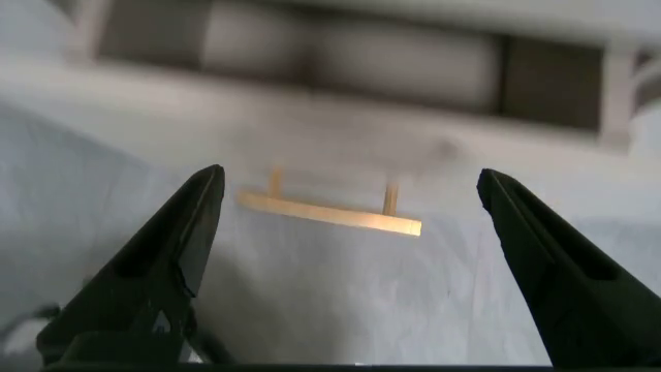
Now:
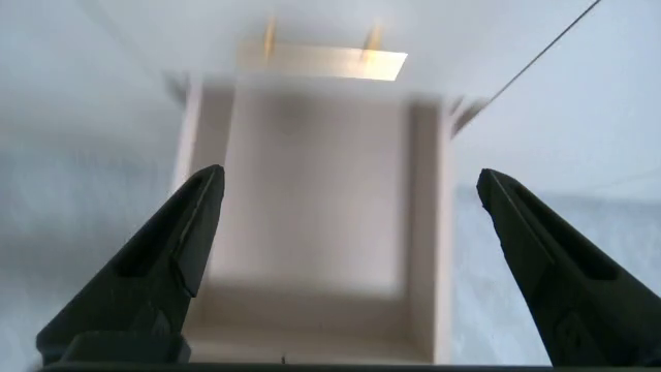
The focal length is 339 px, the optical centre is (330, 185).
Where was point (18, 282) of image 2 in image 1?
out of view
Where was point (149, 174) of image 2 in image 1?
[111, 149]
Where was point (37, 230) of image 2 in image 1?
out of view
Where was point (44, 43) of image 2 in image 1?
out of view
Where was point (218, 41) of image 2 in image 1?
out of view
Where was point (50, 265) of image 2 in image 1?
out of view
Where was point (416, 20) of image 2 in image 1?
out of view
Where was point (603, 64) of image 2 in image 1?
out of view
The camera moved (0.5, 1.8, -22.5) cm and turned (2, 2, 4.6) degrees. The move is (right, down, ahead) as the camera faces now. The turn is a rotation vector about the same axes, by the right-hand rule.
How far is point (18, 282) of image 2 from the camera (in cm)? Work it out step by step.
Match in image 1: out of view, so can't triangulate
Depth by eye ~ 88.6 cm
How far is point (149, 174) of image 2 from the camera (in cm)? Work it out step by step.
Match in image 1: (111, 149)
Lens distortion: small
With the camera's turn undone = (111, 149) rotated by (-2, -2, -4.6) degrees = (93, 179)
Shift in x = 93 - 149 = -56 px
Pixels from centre = 93 - 330 = -237 px
Depth = (focal length * move right - pixels from centre * move ahead) / shift = (339 * 0.5 - (-237) * (-22.5)) / (-56) = (169.5 - 5332.5) / (-56) = -5163 / (-56) = 92.2 cm
